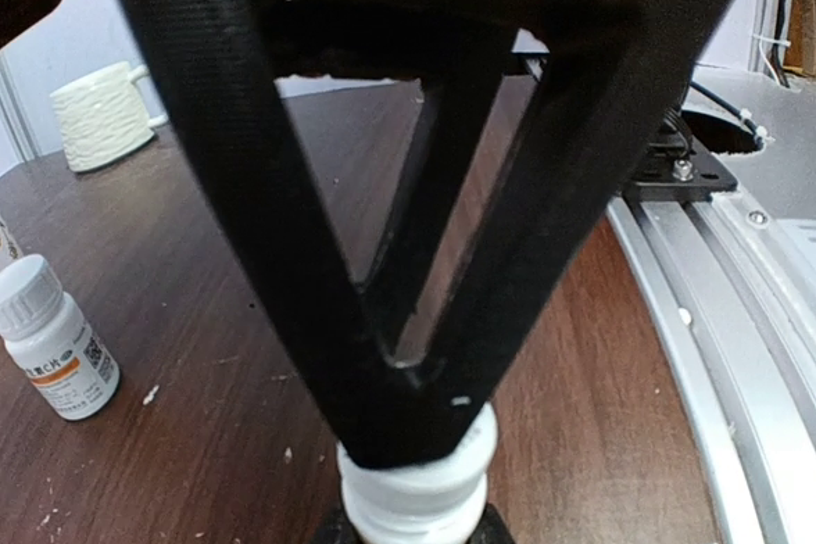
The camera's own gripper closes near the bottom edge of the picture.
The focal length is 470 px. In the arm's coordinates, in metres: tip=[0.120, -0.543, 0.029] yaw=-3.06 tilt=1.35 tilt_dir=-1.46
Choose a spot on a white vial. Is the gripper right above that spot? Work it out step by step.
White vial: at (50, 339)
Where the gripper would land: (411, 527)
Offset right in the image ~ -0.120 m
Offset up in the image ~ 0.046 m
Image right, in the arm's axes = (cos(yaw), sin(yaw)) = (cos(-3.06), sin(-3.06)) = (-0.997, -0.082)
Image up, in the arm's axes = (-sin(yaw), cos(yaw)) = (0.082, -0.997)
Move = offset right * image right + offset up * image up = -0.120 * (-0.997, -0.082) + 0.046 * (0.082, -0.997) = (0.123, -0.036) m
New position = tip + move = (0.120, -0.543) + (0.123, -0.036) = (0.243, -0.579) m
Distance to move = sqrt(0.123**2 + (-0.036)**2) = 0.128 m
Lined up (within 0.02 m)? 0.128 >= 0.02, so no
